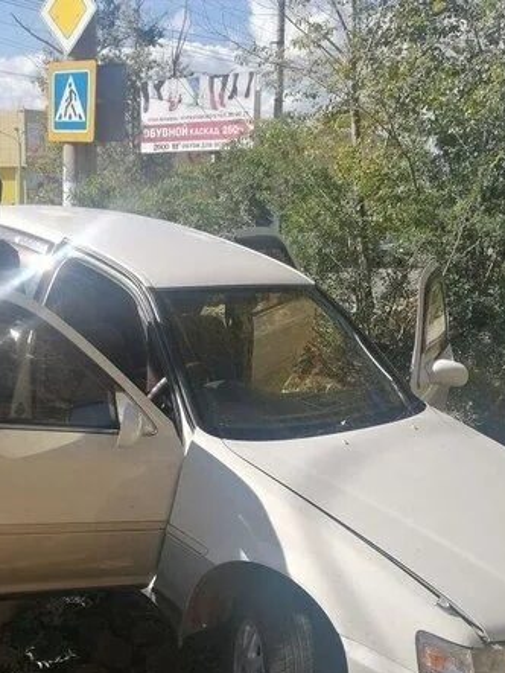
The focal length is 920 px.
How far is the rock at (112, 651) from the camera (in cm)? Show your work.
Endpoints: (92, 650), (132, 651)
Real span ≈ 19.1 cm
Span in pixels = sqrt((132 - 92)^2 + (651 - 650)^2) = 40 px
Depth = focal length * real span / span in pixels = 920 * 19.1 / 40 = 439.3 cm
